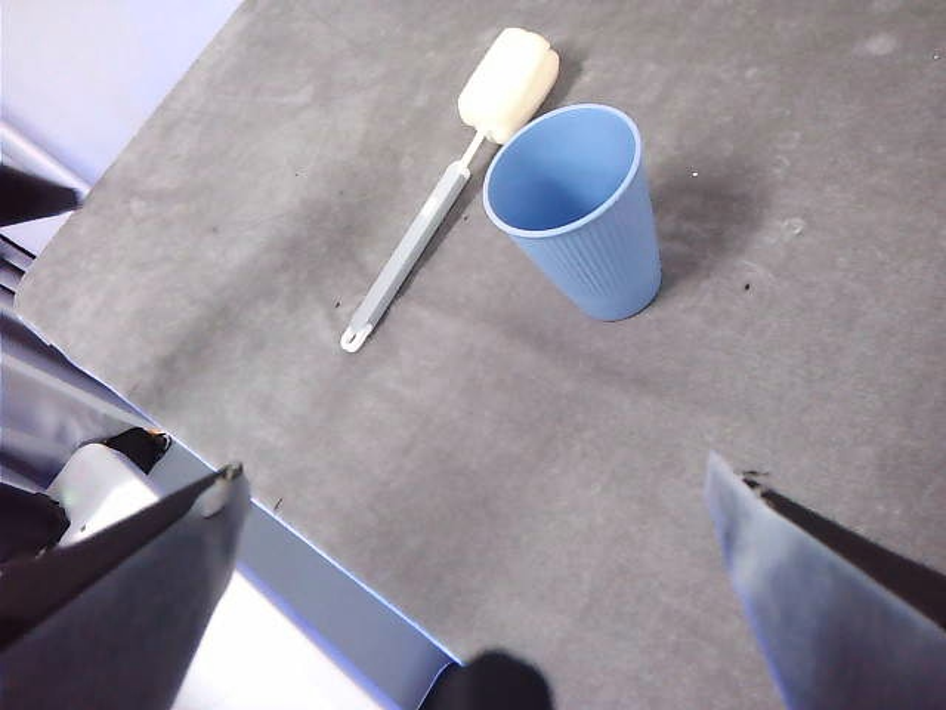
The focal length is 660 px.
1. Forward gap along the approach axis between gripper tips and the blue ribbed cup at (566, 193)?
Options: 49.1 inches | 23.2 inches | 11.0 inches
11.0 inches
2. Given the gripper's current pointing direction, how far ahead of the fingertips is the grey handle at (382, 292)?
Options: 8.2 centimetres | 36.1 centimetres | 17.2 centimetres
36.1 centimetres
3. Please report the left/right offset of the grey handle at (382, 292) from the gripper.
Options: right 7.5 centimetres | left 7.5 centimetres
left 7.5 centimetres
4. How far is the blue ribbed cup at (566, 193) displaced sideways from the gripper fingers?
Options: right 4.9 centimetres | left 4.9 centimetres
right 4.9 centimetres
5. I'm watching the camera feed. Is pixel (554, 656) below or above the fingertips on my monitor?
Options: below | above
below
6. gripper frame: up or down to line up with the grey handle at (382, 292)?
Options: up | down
down
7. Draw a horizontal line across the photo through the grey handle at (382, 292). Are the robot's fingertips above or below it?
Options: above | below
below
